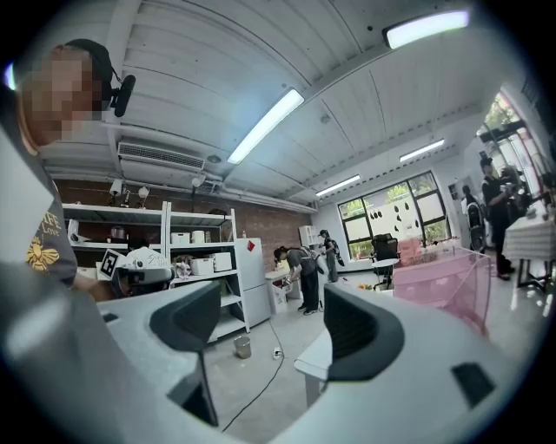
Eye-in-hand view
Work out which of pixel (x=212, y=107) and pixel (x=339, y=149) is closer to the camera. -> Pixel (x=212, y=107).
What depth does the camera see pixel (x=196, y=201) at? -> Approximately 2.42 m.
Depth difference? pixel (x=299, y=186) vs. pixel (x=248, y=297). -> Approximately 1.55 m.
